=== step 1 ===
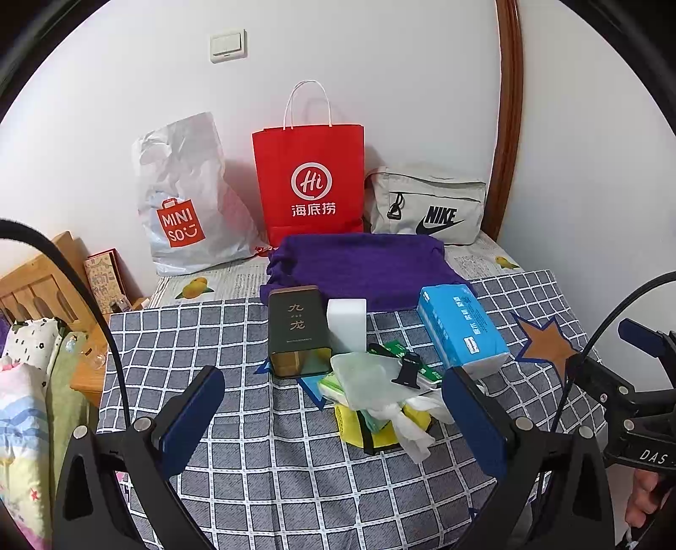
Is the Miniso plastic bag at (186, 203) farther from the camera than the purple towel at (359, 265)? no
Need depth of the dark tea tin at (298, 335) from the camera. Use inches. 12.6
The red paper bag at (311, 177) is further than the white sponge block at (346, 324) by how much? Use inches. 6.7
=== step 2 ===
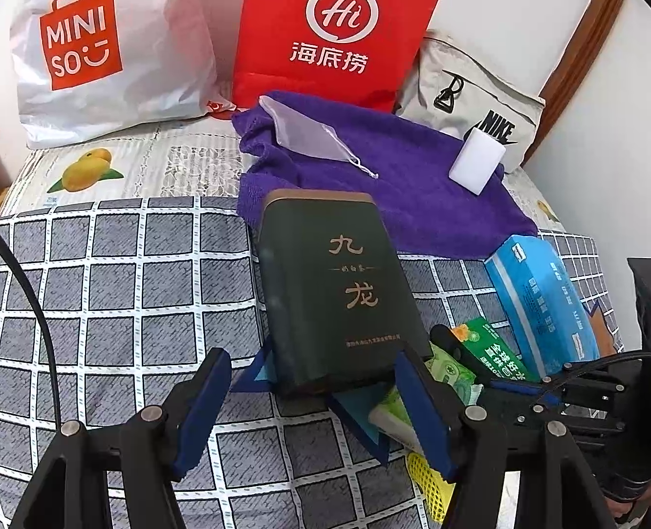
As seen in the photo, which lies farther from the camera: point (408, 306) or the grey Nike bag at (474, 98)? grey Nike bag at (474, 98)
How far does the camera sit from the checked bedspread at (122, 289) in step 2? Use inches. 6.7
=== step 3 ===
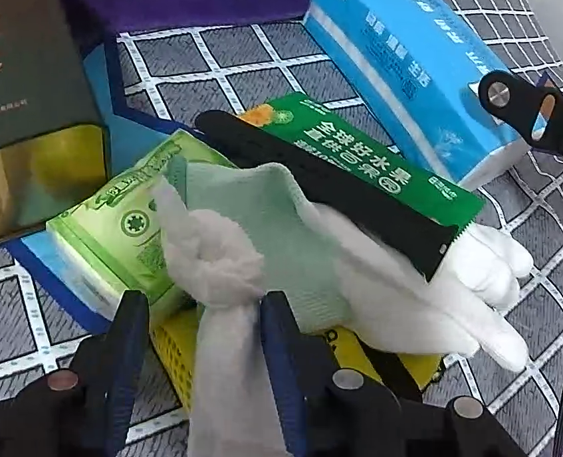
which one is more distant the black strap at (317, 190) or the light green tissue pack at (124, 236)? black strap
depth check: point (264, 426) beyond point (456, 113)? no
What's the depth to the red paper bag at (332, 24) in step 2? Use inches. 10.6
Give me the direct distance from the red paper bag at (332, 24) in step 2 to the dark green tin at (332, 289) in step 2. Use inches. 12.5
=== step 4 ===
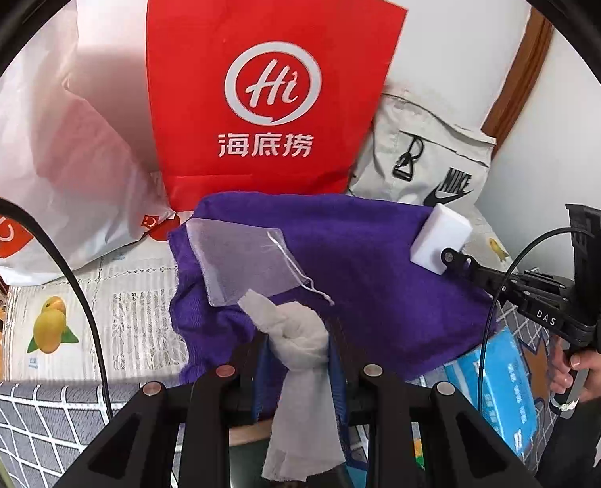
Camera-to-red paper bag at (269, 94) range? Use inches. 7.4
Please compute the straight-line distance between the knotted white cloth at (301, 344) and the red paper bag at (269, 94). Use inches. 7.9
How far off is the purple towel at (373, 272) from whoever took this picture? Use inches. 10.6
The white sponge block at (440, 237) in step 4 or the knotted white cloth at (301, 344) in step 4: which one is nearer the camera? knotted white cloth
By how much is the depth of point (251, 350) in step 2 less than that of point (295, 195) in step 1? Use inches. 13.6
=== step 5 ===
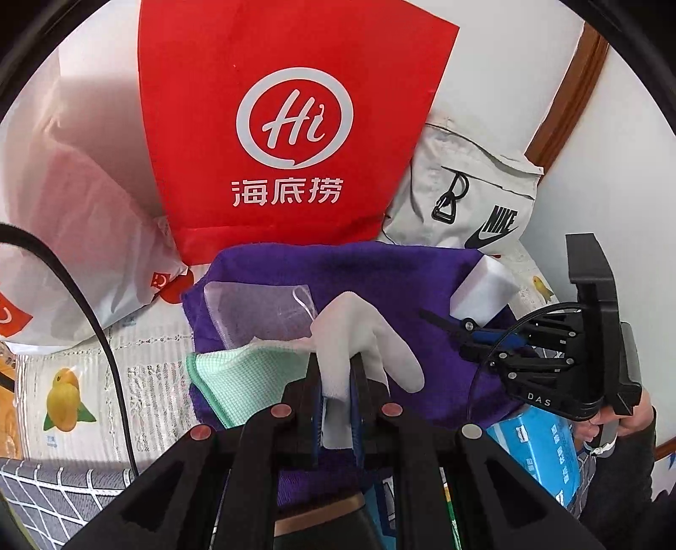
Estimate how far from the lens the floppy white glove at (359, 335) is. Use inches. 4.8
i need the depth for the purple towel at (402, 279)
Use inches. 11.7
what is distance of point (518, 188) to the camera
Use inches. 12.2
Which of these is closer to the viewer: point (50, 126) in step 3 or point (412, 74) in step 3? point (50, 126) in step 3
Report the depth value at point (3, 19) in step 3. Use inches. 4.6
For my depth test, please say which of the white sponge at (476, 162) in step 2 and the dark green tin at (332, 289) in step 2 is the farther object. white sponge
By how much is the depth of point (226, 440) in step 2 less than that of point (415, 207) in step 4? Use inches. 7.1
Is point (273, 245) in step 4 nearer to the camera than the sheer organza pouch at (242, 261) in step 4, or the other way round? sheer organza pouch at (242, 261) in step 4
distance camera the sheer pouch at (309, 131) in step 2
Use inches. 12.0
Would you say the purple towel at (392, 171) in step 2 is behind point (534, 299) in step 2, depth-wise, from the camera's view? yes
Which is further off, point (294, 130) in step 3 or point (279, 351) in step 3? point (294, 130) in step 3
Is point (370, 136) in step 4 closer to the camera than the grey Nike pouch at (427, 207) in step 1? yes
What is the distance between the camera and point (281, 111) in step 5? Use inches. 5.7
